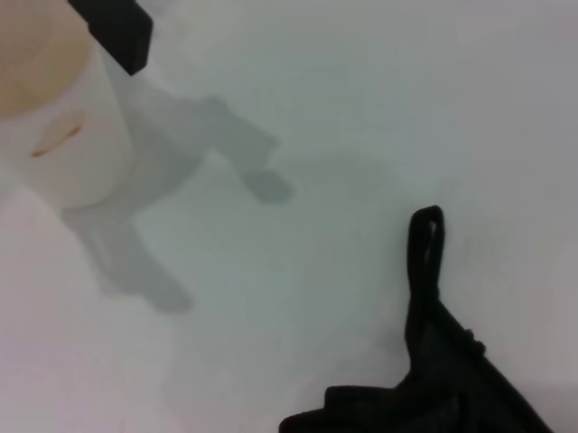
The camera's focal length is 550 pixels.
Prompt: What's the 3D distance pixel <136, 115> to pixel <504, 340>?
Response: Looks like 0.207 m.

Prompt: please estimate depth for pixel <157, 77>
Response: I'd estimate 0.297 m.

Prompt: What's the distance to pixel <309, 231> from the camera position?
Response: Roughly 0.255 m.

